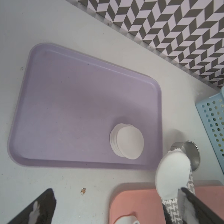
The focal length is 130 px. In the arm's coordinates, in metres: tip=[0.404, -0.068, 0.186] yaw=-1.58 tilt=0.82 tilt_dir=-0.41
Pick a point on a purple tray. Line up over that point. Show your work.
Purple tray: at (75, 106)
Spot straight below the gripper: (73, 166)
Offset right in the picture ~ -0.003 m
Offset up in the picture ~ 0.118 m
Picture right, in the arm's axes = (cos(yaw), sin(yaw)) = (cos(-1.58), sin(-1.58)) = (-0.009, -1.000)
Picture up, in the arm's axes = (-sin(yaw), cos(yaw)) = (1.000, -0.009)
Move = offset right * picture right + offset up * picture up = -0.003 * (-0.009, -1.000) + 0.118 * (1.000, -0.009) = (0.118, 0.002) m
Goal = tip + move = (0.404, -0.068) + (0.118, 0.002) = (0.522, -0.066) m
Length of the move = sqrt(0.118**2 + 0.002**2) = 0.118 m
Lined up before the move (within 0.02 m)? 0.118 >= 0.02, so no
